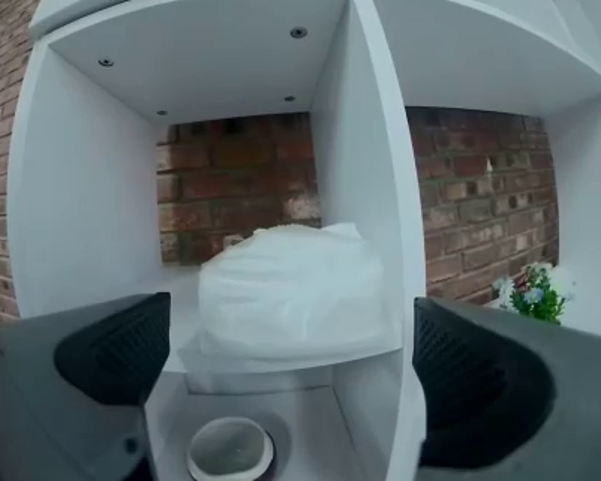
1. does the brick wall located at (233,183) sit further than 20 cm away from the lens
yes
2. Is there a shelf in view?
yes
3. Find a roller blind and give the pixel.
I can't tell, because I don't see any roller blind.
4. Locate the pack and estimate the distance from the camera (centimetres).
(293,289), 11.6 cm
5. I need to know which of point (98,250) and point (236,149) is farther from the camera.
point (236,149)
